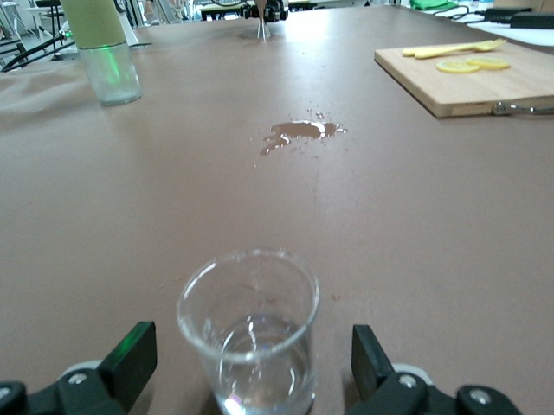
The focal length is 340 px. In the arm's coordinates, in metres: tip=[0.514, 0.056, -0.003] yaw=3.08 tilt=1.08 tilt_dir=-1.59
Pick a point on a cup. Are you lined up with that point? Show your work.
Cup: pixel (250, 341)
Going straight down, the gripper lands at: (258, 338)
Gap right in the picture ≈ -0.004 m
Gap up in the picture ≈ -0.002 m
Picture right, in the arm's axes = (cos(yaw), sin(yaw)) = (cos(3.08), sin(3.08)) = (-0.998, 0.062)
Picture up, in the arm's axes = (-sin(yaw), cos(yaw)) = (-0.062, -0.998)
Move = gap right × picture right + gap up × picture up = -0.004 × (-0.998, 0.062) + (-0.002) × (-0.062, -0.998) = (0.004, 0.002) m
Target = tip + move = (0.514, 0.056) + (0.004, 0.002) = (0.518, 0.058) m
Distance to move = √(0.004² + 0.002²) = 0.004 m
Lined up (within 0.02 m)? 0.004 < 0.02, so yes
